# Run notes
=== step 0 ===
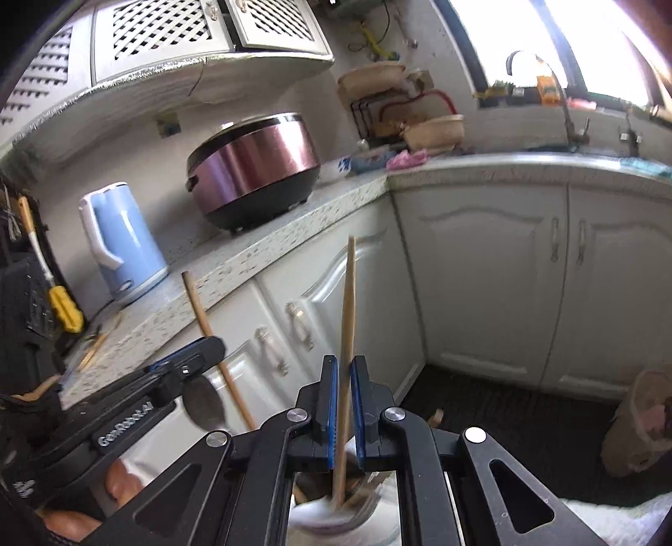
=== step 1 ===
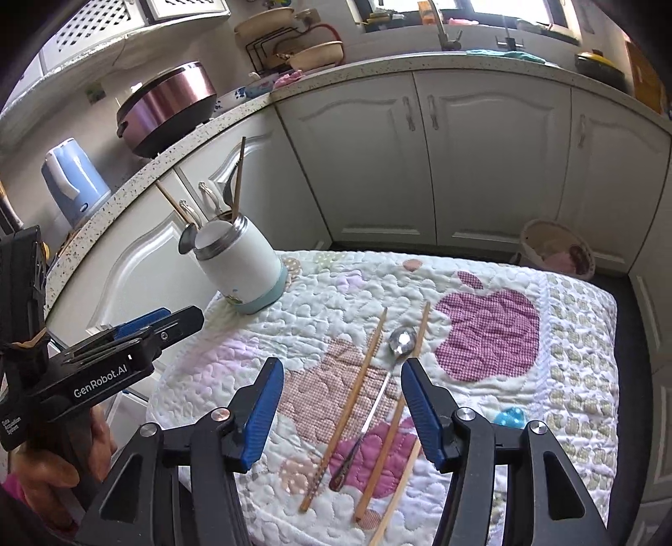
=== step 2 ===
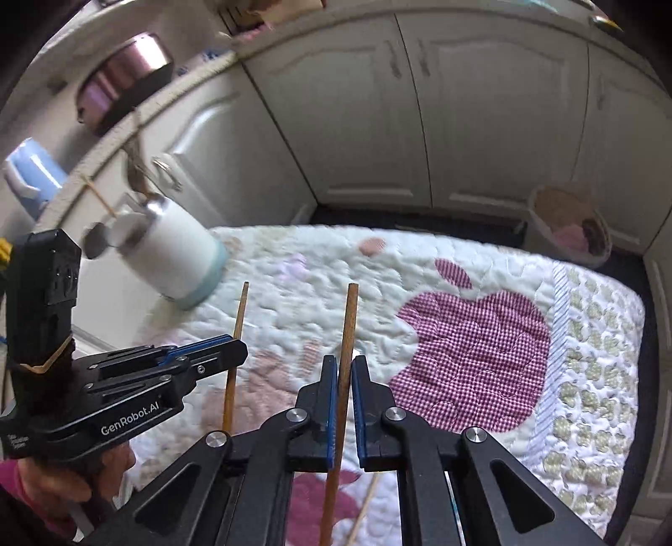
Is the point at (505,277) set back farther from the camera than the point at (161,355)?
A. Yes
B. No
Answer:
A
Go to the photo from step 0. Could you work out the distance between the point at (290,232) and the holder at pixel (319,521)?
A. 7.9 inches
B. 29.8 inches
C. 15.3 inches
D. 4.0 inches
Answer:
C
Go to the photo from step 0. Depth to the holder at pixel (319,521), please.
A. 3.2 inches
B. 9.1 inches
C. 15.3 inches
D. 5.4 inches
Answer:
D
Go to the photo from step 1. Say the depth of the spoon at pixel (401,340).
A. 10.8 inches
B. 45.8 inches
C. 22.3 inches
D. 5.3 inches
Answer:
A
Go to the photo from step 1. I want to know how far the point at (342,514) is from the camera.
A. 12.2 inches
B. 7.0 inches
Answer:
B
